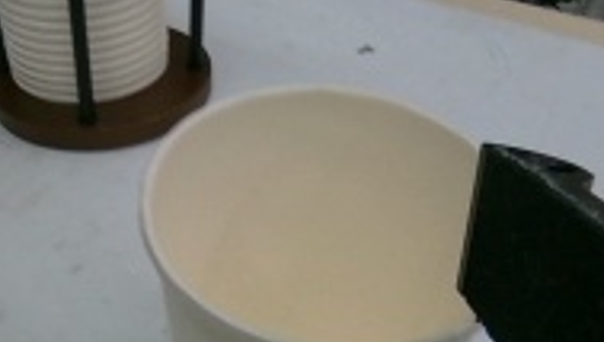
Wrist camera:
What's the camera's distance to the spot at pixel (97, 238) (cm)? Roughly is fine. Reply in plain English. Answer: The spot at pixel (97, 238) has a depth from the camera of 25 centimeters.
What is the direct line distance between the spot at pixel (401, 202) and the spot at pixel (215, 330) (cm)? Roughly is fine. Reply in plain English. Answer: The direct distance between the spot at pixel (401, 202) and the spot at pixel (215, 330) works out to 7 centimeters.
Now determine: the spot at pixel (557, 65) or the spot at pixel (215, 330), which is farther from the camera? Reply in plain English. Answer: Of the spot at pixel (557, 65) and the spot at pixel (215, 330), the more distant from the viewpoint is the spot at pixel (557, 65).
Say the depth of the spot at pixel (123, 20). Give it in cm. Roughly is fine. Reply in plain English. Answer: The distance between the lens and the spot at pixel (123, 20) is 29 centimeters.
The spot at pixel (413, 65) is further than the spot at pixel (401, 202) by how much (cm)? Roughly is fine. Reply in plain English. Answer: How much farther the spot at pixel (413, 65) is than the spot at pixel (401, 202) from the camera: 20 centimeters.
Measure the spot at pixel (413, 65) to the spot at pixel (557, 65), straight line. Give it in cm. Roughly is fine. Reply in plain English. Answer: In the real scene, the spot at pixel (413, 65) and the spot at pixel (557, 65) are separated by 7 centimeters, point to point.
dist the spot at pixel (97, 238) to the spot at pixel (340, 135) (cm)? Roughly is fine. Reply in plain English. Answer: The distance from the spot at pixel (97, 238) to the spot at pixel (340, 135) is 12 centimeters.
